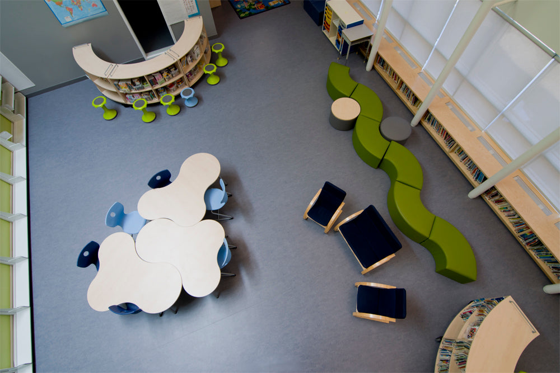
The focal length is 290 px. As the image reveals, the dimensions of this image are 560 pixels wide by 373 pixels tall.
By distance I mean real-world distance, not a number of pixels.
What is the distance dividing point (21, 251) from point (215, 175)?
10.7 ft

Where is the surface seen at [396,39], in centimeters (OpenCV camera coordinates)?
(240, -301, 594)

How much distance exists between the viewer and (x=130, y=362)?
390 centimetres

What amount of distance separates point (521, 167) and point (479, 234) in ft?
3.84

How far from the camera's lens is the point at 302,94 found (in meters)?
5.98

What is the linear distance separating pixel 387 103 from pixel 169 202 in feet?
15.0

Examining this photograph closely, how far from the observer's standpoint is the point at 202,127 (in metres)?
5.69

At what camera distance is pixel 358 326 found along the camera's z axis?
13.2 feet

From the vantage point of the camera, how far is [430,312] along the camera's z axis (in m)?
4.07

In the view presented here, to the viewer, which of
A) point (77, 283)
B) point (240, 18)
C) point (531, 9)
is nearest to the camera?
point (531, 9)

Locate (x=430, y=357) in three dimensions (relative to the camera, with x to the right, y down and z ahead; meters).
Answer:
(2.00, 2.27, 3.83)

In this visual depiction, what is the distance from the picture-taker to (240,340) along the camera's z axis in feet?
13.1

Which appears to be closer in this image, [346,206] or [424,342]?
[424,342]

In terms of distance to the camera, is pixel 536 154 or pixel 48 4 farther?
pixel 48 4

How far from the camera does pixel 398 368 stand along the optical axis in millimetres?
3777

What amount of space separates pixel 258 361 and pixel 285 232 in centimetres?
182

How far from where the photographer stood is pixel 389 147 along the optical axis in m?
4.88

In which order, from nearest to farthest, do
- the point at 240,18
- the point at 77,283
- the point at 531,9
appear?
the point at 531,9, the point at 77,283, the point at 240,18

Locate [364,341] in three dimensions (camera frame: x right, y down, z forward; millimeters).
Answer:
(1149, 2115, 3941)

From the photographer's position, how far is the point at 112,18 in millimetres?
5559

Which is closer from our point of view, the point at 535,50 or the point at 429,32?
the point at 535,50

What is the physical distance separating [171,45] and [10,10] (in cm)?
272

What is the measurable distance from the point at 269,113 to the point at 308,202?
81.4 inches
